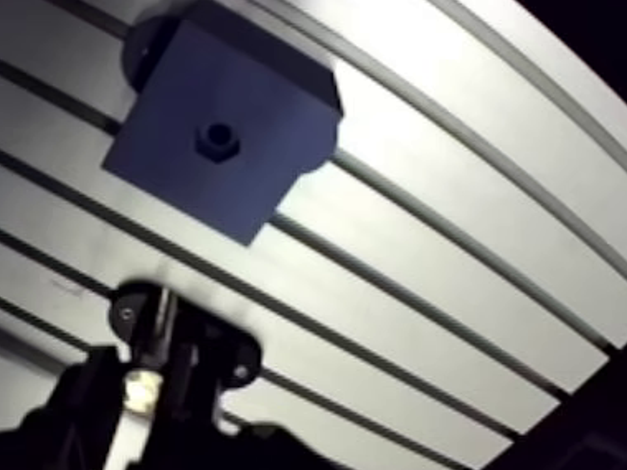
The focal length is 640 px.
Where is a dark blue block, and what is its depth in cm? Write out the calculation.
Location: (235, 116)
Opposite edges: (147, 78), (309, 171)
Apparent size = sqrt((309 - 147)^2 + (171 - 78)^2) = 187 px
True size: about 7.6 cm
Distance from the camera = focal length * true size / apparent size = 640 * 7.6 / 187 = 26.0 cm
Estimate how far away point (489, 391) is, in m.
0.417
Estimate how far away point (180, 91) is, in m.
0.239
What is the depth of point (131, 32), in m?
0.294
